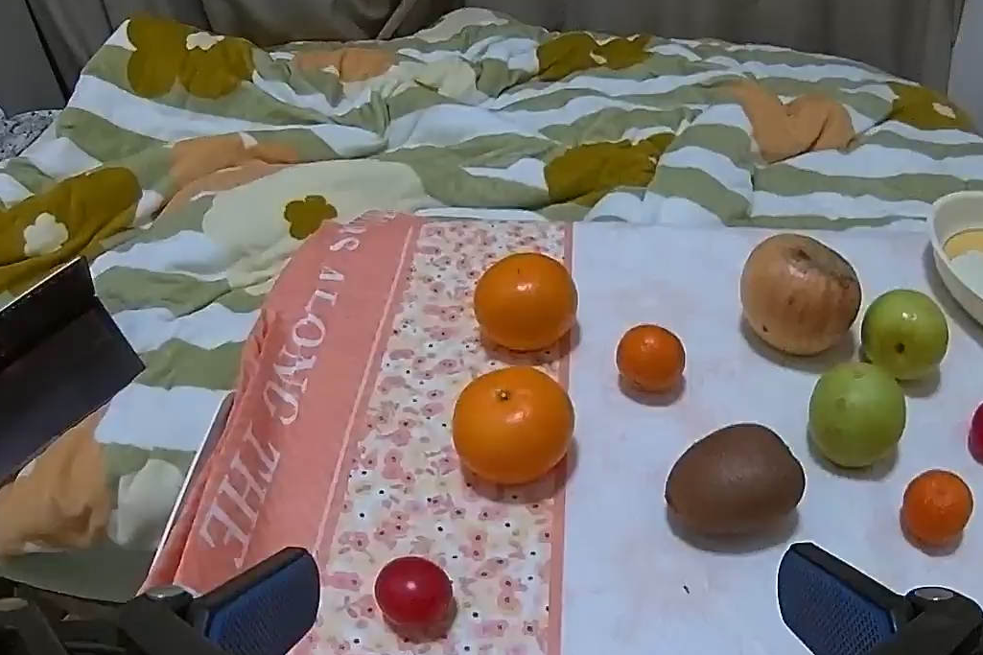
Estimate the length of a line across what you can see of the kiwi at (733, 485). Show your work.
Actual span ≈ 6.3 cm
Edge pixels: (667, 509), (799, 463)
Span in the image = √((799 - 667)² + (509 - 463)²) = 140 px
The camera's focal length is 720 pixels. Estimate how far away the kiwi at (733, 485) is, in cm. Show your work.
Depth = focal length · actual span / span in the image = 720 · 6.3 / 140 = 32.4 cm
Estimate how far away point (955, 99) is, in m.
1.312
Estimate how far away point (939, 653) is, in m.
0.075
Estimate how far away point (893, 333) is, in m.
0.372
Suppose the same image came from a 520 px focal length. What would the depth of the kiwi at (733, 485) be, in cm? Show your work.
Depth = focal length · actual span / span in the image = 520 · 6.3 / 140 = 23.4 cm
